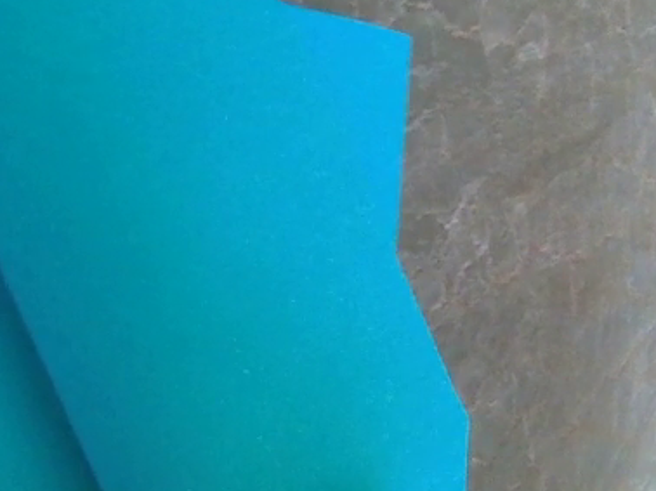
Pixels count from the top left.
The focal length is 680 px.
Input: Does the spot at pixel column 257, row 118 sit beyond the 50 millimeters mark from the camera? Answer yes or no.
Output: Yes.
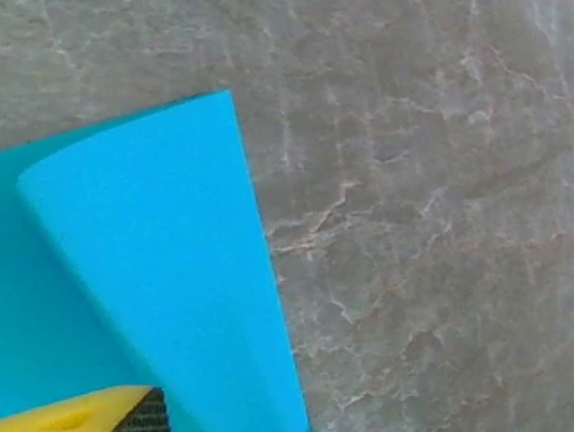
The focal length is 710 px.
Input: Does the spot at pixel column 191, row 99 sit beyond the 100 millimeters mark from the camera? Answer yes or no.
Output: Yes.
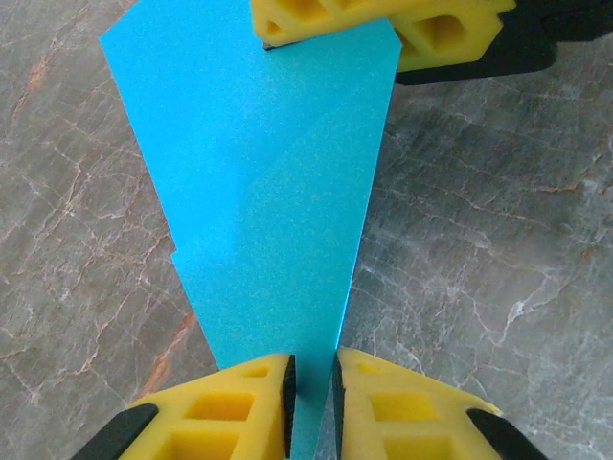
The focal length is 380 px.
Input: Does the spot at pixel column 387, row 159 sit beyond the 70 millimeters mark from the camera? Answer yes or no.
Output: Yes.
